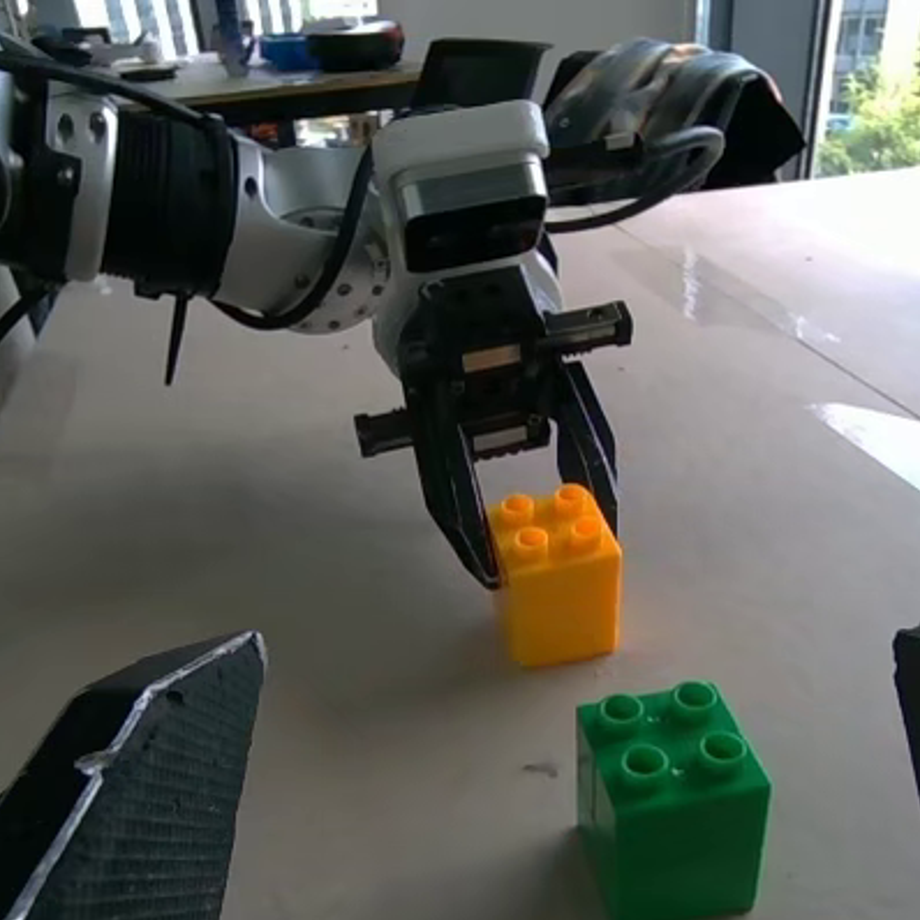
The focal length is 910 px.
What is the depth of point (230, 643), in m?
0.093
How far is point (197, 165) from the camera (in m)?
0.313
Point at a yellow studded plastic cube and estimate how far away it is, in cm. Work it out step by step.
Location: (555, 542)
Opposite edges: (553, 496), (563, 662)
Apparent size = sqrt((563 - 553)^2 + (662 - 496)^2) = 166 px
True size: about 4.8 cm
Depth = focal length * true size / apparent size = 910 * 4.8 / 166 = 26.3 cm
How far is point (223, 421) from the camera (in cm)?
41.3
